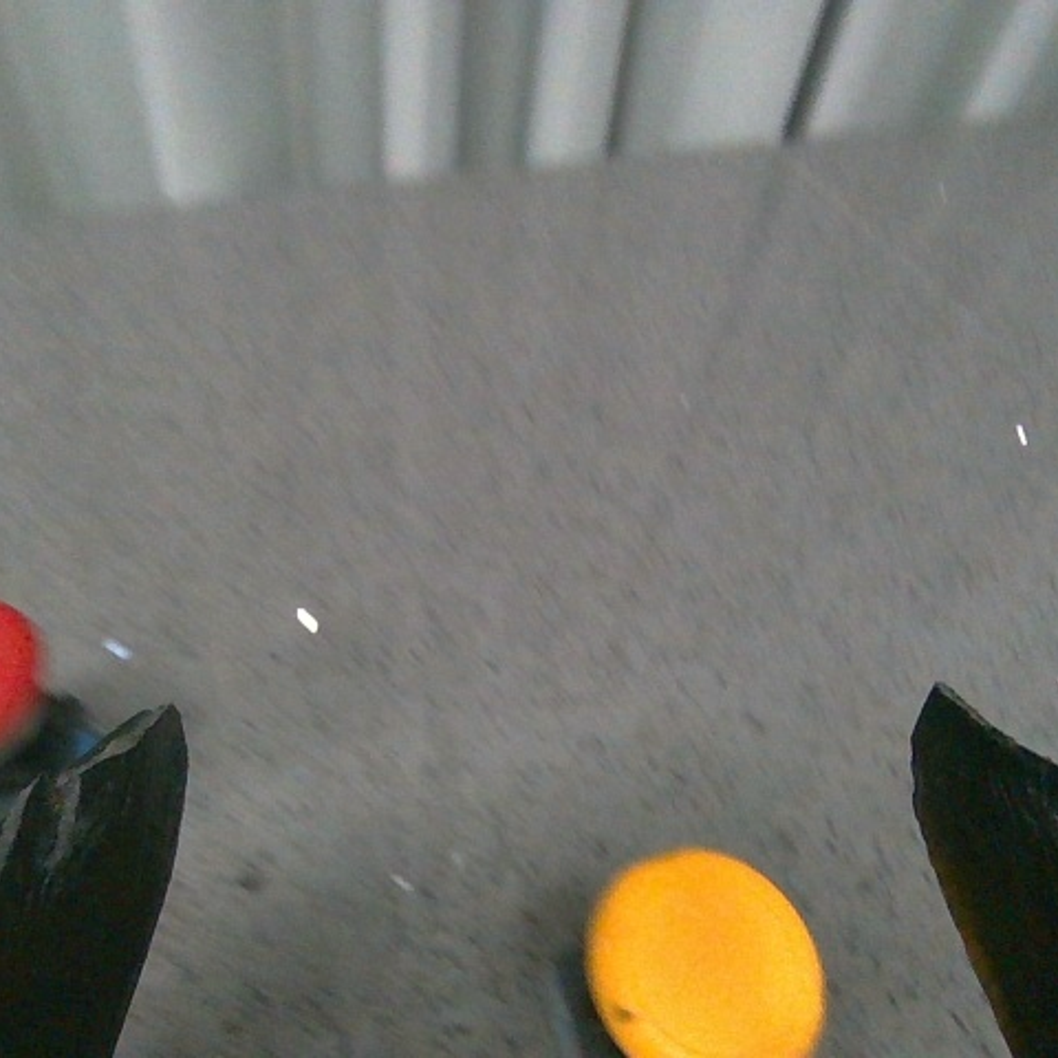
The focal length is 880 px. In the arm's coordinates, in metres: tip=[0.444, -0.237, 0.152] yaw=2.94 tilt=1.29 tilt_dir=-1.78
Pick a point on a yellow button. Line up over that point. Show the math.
Yellow button: pixel (702, 957)
Where the gripper would land: (450, 1040)
Offset right in the image ≈ 0.033 m
Offset up in the image ≈ -0.008 m (measured parallel to the ground, though from here the point appears above the landing spot)
Image right, in the arm's axes = (cos(yaw), sin(yaw)) = (cos(2.94), sin(2.94)) = (-0.980, 0.200)
Image up, in the arm's axes = (-sin(yaw), cos(yaw)) = (-0.200, -0.980)
Move = offset right × image right + offset up × image up = 0.033 × (-0.980, 0.200) + (-0.008) × (-0.200, -0.980) = (-0.031, 0.014) m
New position = tip + move = (0.444, -0.237) + (-0.031, 0.014) = (0.413, -0.223) m
Distance to move = √((-0.031)² + 0.014²) = 0.034 m
Lined up already (within 0.02 m)? 0.034 ≥ 0.02, so no
